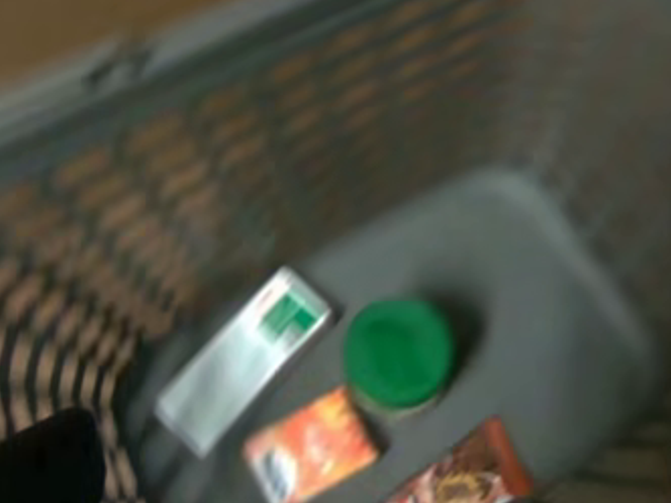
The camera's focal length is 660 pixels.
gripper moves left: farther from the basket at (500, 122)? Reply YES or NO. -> YES
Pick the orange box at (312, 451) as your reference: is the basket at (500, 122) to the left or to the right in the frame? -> right
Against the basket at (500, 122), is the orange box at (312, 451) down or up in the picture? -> down
